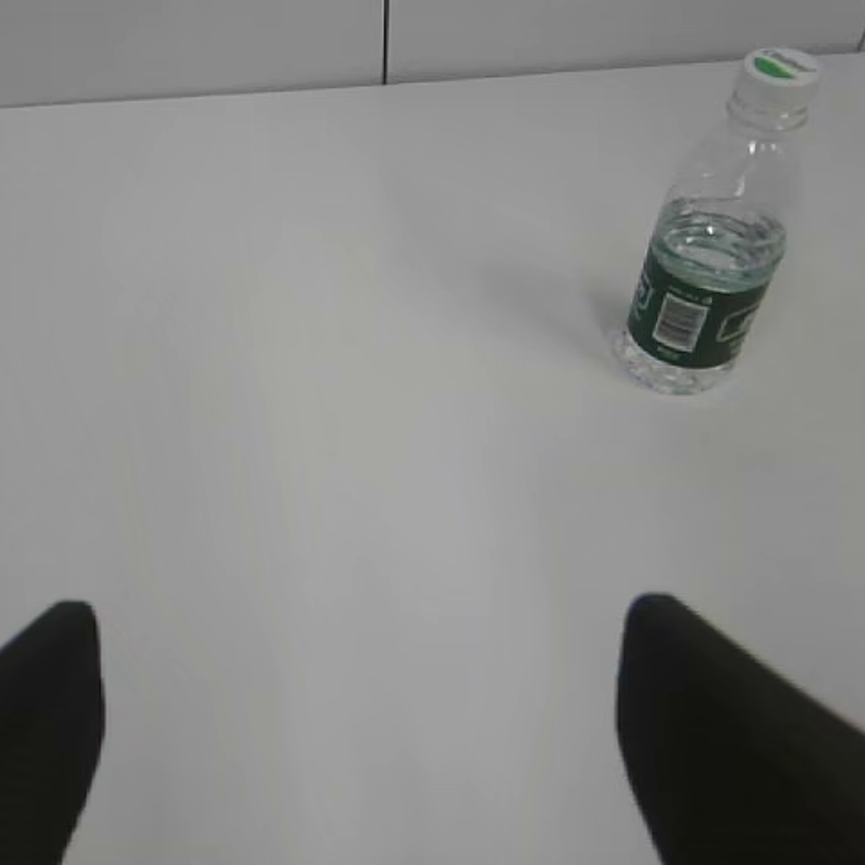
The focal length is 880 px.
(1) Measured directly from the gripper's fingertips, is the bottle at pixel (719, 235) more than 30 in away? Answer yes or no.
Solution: No
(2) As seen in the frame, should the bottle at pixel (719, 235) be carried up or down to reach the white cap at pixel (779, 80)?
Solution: up
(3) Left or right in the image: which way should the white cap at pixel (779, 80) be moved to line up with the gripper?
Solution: left
